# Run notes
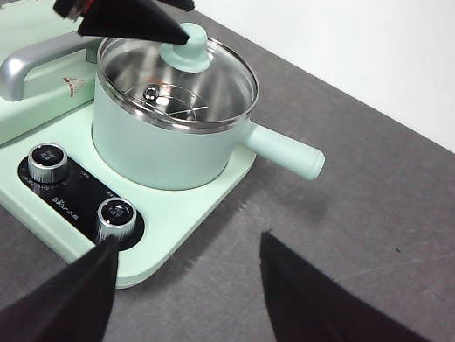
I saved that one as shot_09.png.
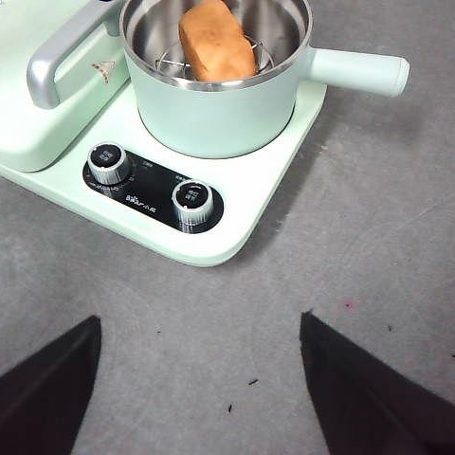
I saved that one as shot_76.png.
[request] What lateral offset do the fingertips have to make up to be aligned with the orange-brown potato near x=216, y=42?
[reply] right by 0.013 metres
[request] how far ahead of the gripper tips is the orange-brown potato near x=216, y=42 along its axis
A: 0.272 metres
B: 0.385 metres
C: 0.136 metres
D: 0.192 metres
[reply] A
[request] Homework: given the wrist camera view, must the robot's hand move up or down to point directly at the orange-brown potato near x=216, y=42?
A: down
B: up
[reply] B
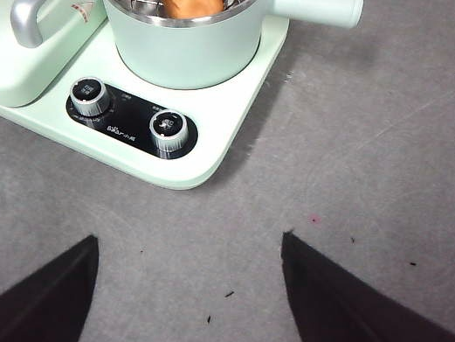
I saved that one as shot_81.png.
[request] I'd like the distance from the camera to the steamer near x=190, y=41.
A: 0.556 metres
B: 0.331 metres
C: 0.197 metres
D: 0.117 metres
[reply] B
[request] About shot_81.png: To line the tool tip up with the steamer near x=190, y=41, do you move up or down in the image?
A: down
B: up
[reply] B
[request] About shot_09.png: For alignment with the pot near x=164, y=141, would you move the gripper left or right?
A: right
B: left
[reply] B
